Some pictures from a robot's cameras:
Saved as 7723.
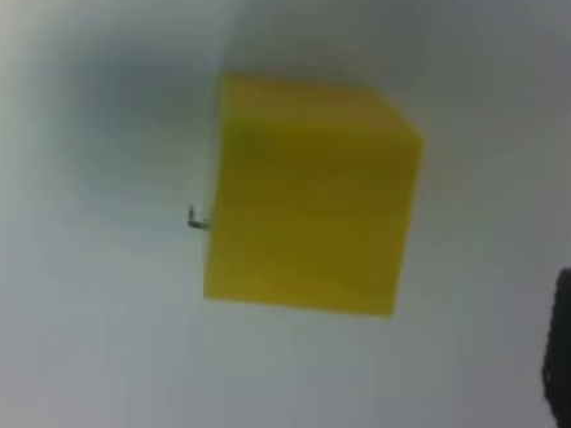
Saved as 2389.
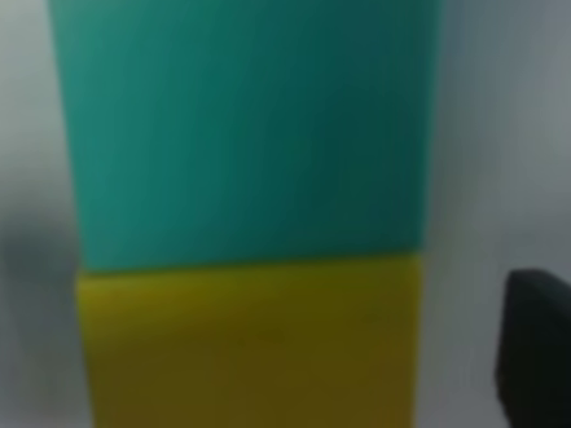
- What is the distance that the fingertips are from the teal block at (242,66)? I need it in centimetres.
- 4.9cm
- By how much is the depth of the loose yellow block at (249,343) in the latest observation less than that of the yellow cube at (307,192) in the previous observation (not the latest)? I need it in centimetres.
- 5.3cm
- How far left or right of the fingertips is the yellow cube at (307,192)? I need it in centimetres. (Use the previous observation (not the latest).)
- 1.6cm right
